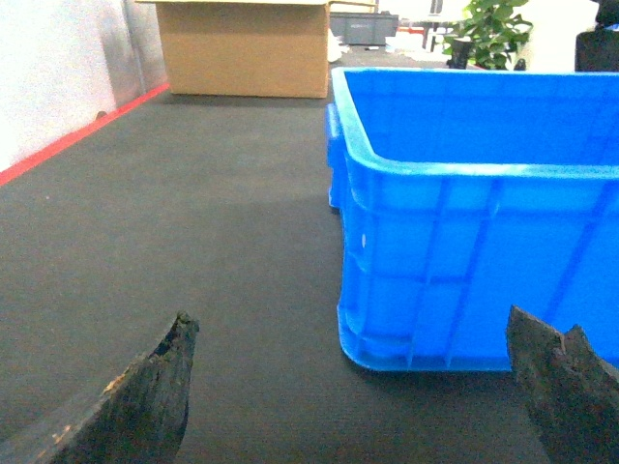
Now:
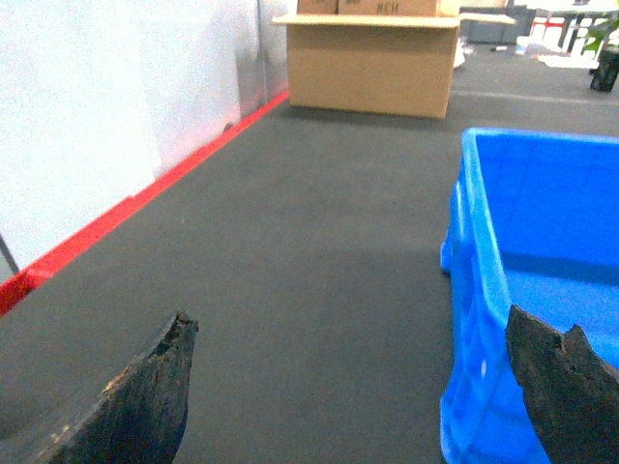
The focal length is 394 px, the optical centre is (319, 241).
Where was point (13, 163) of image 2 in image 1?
out of view
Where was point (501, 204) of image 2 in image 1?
[377, 140]
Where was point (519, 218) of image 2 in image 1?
[395, 153]
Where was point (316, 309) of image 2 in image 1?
[208, 256]
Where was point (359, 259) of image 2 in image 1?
[250, 211]
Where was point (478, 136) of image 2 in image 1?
[346, 72]
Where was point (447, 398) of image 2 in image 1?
[342, 305]
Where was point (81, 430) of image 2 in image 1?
on the gripper
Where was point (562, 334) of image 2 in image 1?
on the gripper
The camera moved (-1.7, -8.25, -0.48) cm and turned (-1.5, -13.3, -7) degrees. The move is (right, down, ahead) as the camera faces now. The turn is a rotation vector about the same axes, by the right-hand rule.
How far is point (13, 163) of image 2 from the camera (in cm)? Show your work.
Match in image 1: out of view, so can't triangulate
Estimated depth ≈ 50.1 cm
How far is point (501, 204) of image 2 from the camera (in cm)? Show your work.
Match in image 1: (377, 140)
Lens distortion: small
Corrected for the turn = (377, 140) rotated by (1.5, 13.3, 7) degrees = (490, 136)
Disparity in y = 136 − 204 = -68 px
Pixels from centre = 136 − 241 = -105 px
Depth = (focal length × move down − pixels from centre × move ahead) ÷ disparity = (394 × (-8.25) − (-105) × (-0.48)) ÷ (-68) = (-3250.5 − 50.4) ÷ (-68) = -3300.9 ÷ (-68) = 48.5 cm
